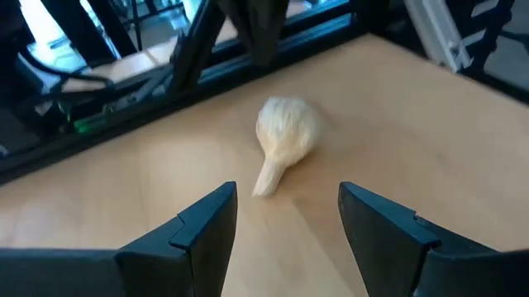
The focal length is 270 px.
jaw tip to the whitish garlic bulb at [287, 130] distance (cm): 7.2
